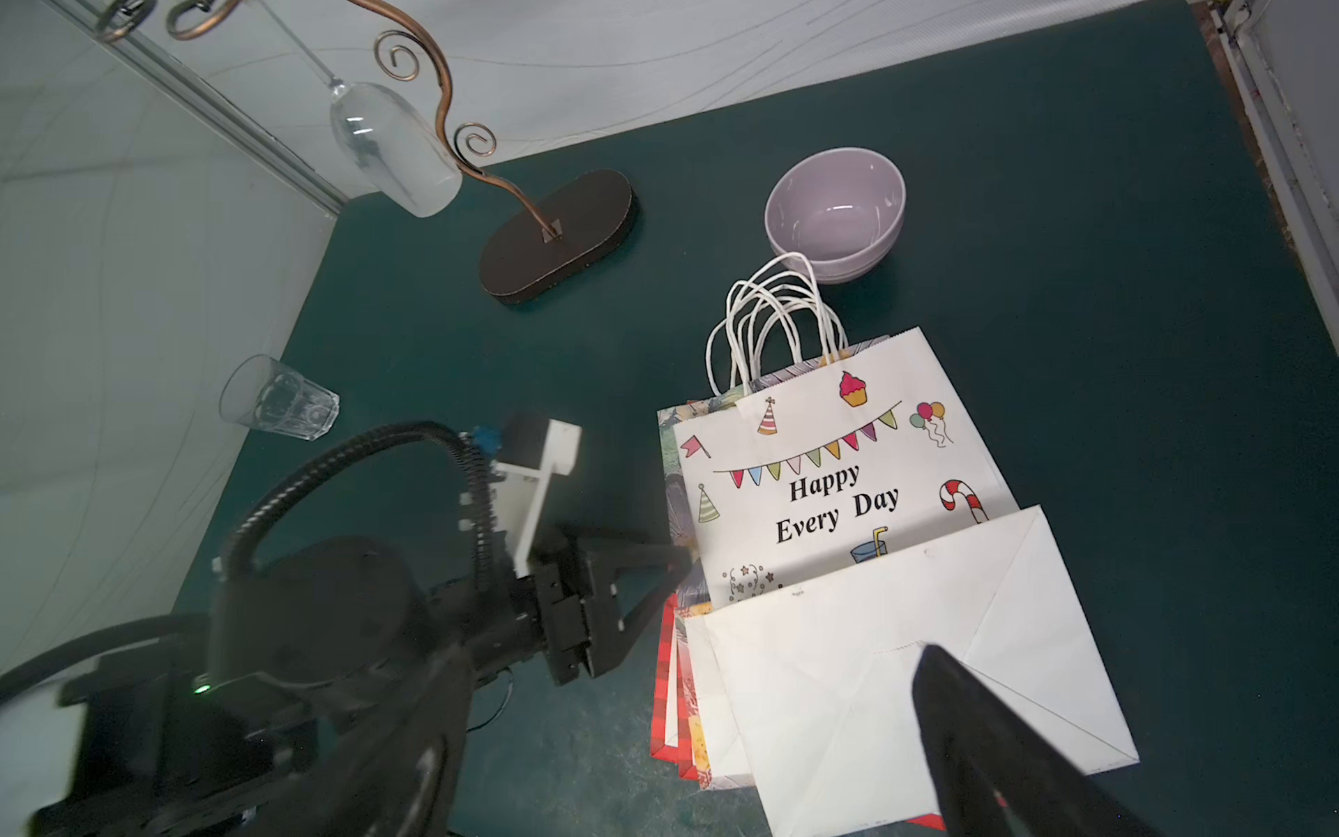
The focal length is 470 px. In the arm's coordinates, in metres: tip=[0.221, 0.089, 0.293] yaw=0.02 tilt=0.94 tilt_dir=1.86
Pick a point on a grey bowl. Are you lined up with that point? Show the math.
Grey bowl: at (834, 210)
Where the gripper would land if lowered straight down: (812, 653)
Error right in the image ≈ 0.052 m
Error up in the image ≈ 0.348 m
Image right, in the arm's axes = (cos(yaw), sin(yaw)) = (cos(0.02), sin(0.02)) = (1.000, 0.020)
Image up, in the arm's axes = (-sin(yaw), cos(yaw)) = (-0.020, 1.000)
Move = error right * image right + error up * image up = 0.052 * (1.000, 0.020) + 0.348 * (-0.020, 1.000) = (0.045, 0.349) m
New position = tip + move = (0.221, 0.089) + (0.045, 0.349) = (0.266, 0.438) m
Length of the move = sqrt(0.045^2 + 0.349^2) = 0.352 m
Lined up (within 0.02 m)? 0.352 >= 0.02, so no
